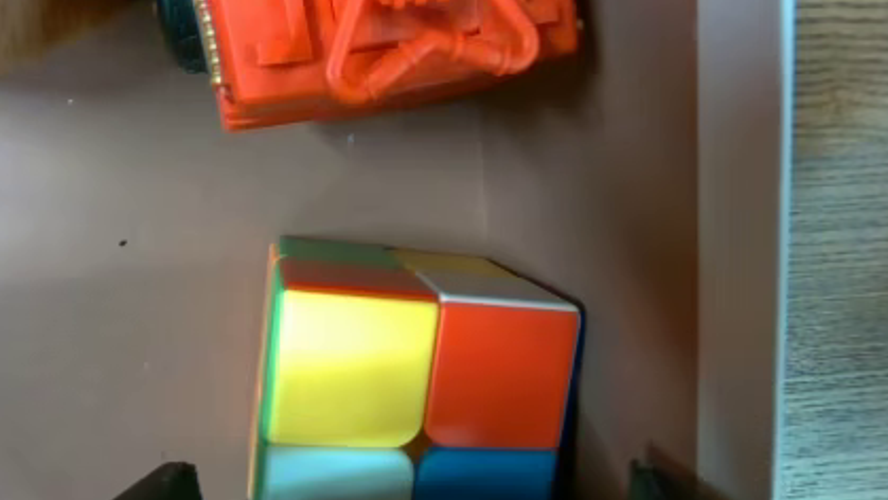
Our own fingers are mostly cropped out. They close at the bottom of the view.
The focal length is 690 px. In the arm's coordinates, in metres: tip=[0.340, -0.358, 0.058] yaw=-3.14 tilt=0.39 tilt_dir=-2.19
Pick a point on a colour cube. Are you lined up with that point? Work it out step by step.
Colour cube: pixel (418, 356)
Going straight down, the gripper lands at: (393, 463)
Offset right in the image ≈ 0.004 m
Offset up in the image ≈ 0.017 m
Image right, in the arm's axes = (cos(yaw), sin(yaw)) = (cos(-3.14), sin(-3.14)) = (-1.000, -0.002)
Image up, in the arm's axes = (-sin(yaw), cos(yaw)) = (0.002, -1.000)
Move = offset right · image right + offset up · image up = 0.004 · (-1.000, -0.002) + 0.017 · (0.002, -1.000) = (-0.004, -0.017) m
Target = tip + move = (0.340, -0.358) + (-0.004, -0.017) = (0.336, -0.375) m
Distance to move = √((-0.004)² + (-0.017)²) = 0.017 m
Lined up (within 0.02 m)? 0.017 < 0.02, so yes
